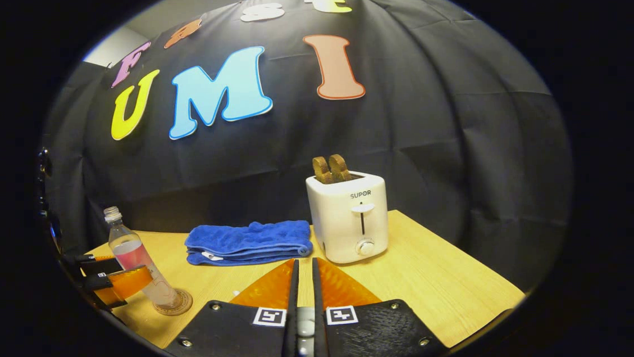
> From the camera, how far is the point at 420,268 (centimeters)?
22.7
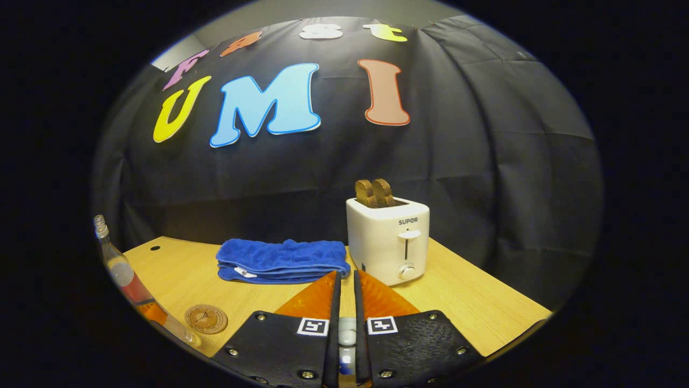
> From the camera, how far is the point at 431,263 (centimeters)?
33.4
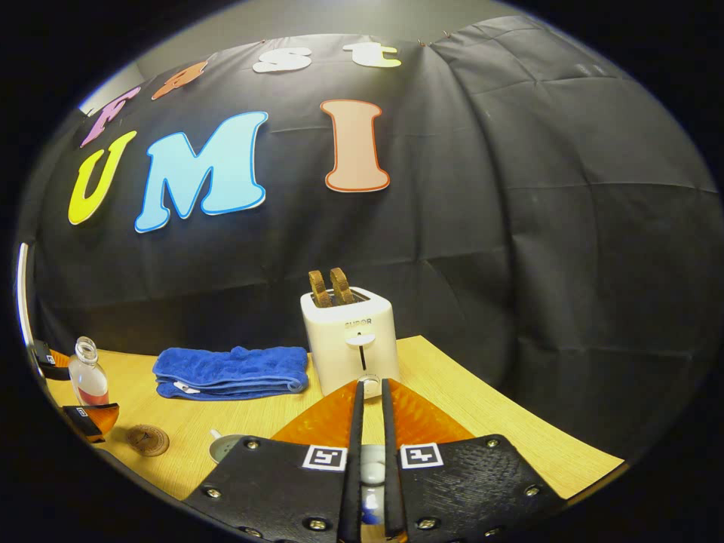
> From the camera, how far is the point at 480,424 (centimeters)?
21.1
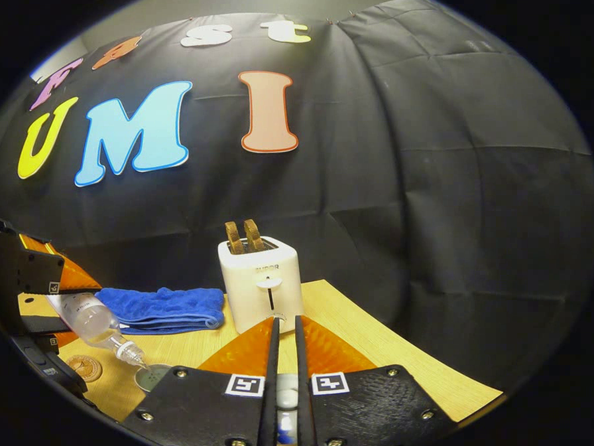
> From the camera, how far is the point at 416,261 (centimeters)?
43.5
